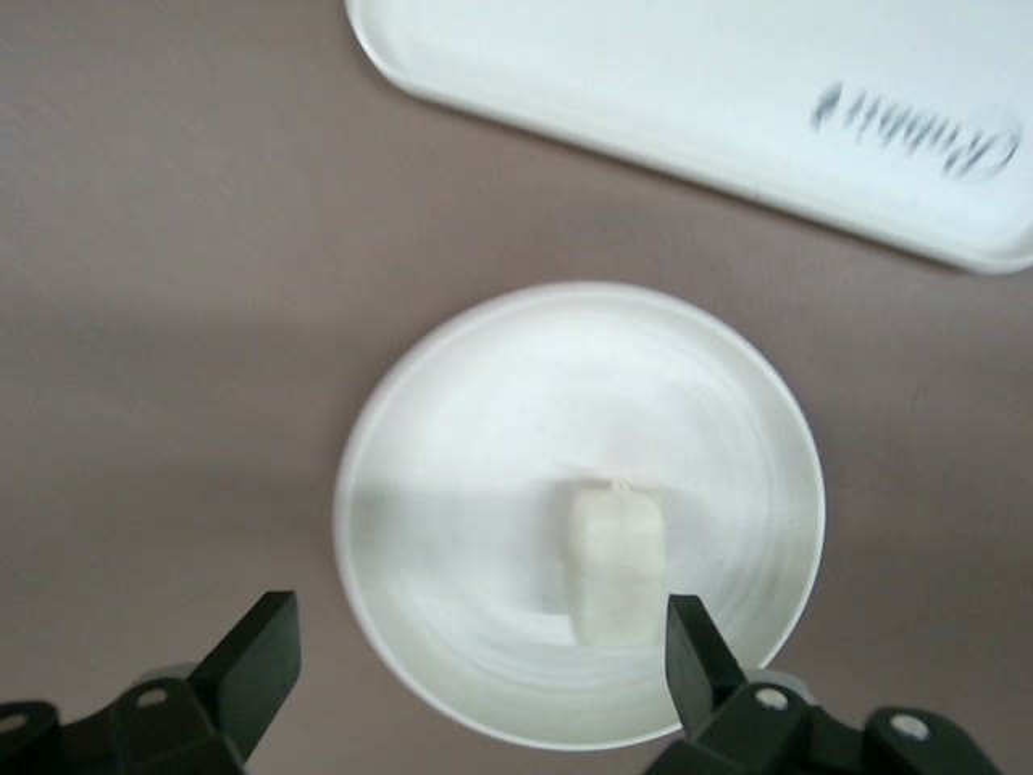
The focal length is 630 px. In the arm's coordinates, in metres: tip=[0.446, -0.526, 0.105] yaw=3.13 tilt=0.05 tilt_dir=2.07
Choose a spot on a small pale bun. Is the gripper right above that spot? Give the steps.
Small pale bun: at (614, 562)
Where the gripper would land: (492, 508)
Gap right in the image ≈ 0.049 m
Gap up in the image ≈ -0.017 m
Image right, in the arm's axes = (cos(yaw), sin(yaw)) = (cos(3.13), sin(3.13)) = (-1.000, 0.012)
Image up, in the arm's axes = (-sin(yaw), cos(yaw)) = (-0.012, -1.000)
Move = gap right × image right + gap up × image up = 0.049 × (-1.000, 0.012) + (-0.017) × (-0.012, -1.000) = (-0.049, 0.018) m
New position = tip + move = (0.446, -0.526) + (-0.049, 0.018) = (0.397, -0.508) m
Length of the move = √((-0.049)² + 0.018²) = 0.052 m
Lined up (within 0.02 m)? 0.052 ≥ 0.02, so no
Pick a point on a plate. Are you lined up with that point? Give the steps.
Plate: at (470, 469)
Where the gripper would land: (492, 508)
Gap right in the image ≈ -0.009 m
Gap up in the image ≈ 0.018 m
Image right, in the arm's axes = (cos(yaw), sin(yaw)) = (cos(3.13), sin(3.13)) = (-1.000, 0.012)
Image up, in the arm's axes = (-sin(yaw), cos(yaw)) = (-0.012, -1.000)
Move = gap right × image right + gap up × image up = -0.009 × (-1.000, 0.012) + 0.018 × (-0.012, -1.000) = (0.009, -0.018) m
New position = tip + move = (0.446, -0.526) + (0.009, -0.018) = (0.455, -0.544) m
Length of the move = √(0.009² + (-0.018)²) = 0.02012 m
Lined up (within 0.02 m)? 0.02012 ≥ 0.02, so no
